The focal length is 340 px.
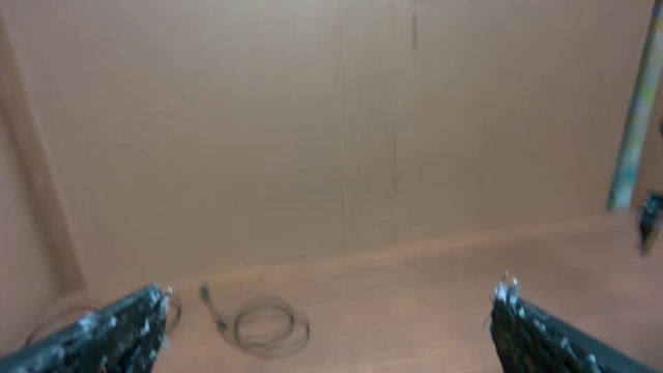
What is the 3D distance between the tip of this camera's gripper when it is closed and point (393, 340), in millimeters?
581

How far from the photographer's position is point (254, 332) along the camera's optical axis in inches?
25.73

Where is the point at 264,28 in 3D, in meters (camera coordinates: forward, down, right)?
(0.731, -0.347, -0.149)

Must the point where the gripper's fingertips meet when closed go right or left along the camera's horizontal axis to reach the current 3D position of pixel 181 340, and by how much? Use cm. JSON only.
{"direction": "left", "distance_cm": 29.2}

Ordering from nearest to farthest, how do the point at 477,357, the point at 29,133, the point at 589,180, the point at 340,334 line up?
the point at 477,357
the point at 340,334
the point at 29,133
the point at 589,180

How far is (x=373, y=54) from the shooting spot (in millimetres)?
785

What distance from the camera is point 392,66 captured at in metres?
0.800

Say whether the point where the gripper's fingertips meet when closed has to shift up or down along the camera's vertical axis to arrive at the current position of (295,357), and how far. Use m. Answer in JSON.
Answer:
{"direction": "down", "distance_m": 0.266}

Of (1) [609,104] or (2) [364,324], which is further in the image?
(1) [609,104]

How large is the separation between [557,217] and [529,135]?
0.957 ft

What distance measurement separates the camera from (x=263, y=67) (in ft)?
2.476

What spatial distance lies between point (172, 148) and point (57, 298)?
18.42 inches

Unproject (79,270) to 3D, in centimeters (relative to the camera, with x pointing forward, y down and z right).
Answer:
(82.0, 20.6, -62.5)

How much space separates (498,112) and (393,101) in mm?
291

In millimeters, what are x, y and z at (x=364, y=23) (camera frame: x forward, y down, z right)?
(761, -372, 70)

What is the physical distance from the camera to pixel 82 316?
73.9 centimetres

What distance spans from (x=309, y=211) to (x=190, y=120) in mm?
358

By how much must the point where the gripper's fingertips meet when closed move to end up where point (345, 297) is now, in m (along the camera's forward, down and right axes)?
(0.637, 0.207, 0.028)

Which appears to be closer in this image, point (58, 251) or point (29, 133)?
point (29, 133)

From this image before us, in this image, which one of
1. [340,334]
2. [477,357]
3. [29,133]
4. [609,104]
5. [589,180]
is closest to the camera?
[477,357]

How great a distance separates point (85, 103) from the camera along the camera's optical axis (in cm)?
71.5

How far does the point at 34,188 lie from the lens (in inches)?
29.45

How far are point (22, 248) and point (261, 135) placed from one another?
1.904ft

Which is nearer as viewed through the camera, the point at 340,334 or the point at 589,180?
the point at 340,334

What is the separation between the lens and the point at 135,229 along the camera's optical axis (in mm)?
813

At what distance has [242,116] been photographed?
2.551 ft

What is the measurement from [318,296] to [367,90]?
0.492 m
